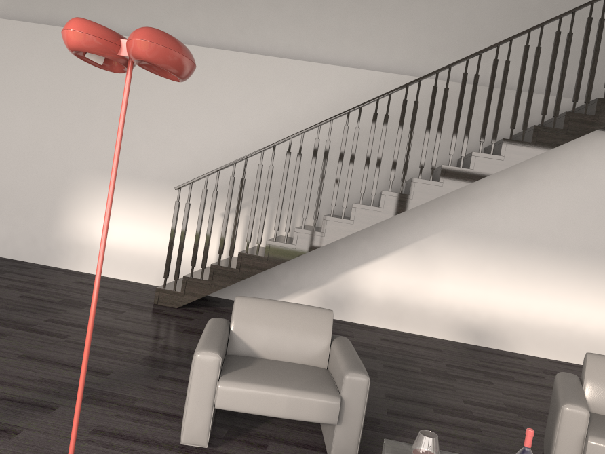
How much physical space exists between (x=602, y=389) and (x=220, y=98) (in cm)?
525

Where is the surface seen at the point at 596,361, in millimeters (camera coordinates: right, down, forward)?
(1871, 854, 3843)

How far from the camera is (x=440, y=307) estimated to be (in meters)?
7.11

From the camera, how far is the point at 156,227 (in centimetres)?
746

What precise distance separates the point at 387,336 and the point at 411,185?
5.82 ft

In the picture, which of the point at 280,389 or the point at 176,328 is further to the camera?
the point at 176,328

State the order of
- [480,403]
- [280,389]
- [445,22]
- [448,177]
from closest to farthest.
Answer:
[280,389], [480,403], [448,177], [445,22]

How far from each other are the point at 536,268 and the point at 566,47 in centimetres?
250

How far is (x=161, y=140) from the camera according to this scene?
24.3 feet

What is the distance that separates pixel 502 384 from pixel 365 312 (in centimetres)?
204

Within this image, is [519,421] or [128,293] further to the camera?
[128,293]

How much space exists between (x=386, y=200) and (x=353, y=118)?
1444mm

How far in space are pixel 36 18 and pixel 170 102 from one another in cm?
290

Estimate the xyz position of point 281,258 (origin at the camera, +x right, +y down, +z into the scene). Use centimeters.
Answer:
(-22, 33, 630)

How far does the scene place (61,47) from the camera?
24.7 ft

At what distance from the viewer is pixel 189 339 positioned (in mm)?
5298

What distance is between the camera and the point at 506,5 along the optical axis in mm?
7860

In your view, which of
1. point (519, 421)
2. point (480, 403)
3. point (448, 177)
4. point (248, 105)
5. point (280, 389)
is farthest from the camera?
point (248, 105)

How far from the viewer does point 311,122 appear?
7.20 metres

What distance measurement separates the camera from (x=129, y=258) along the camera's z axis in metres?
7.51

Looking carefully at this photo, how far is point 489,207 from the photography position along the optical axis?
7009 mm

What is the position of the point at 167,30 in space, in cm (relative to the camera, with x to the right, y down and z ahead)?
(-189, -276, 838)

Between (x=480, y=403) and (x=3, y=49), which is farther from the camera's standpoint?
(x=3, y=49)
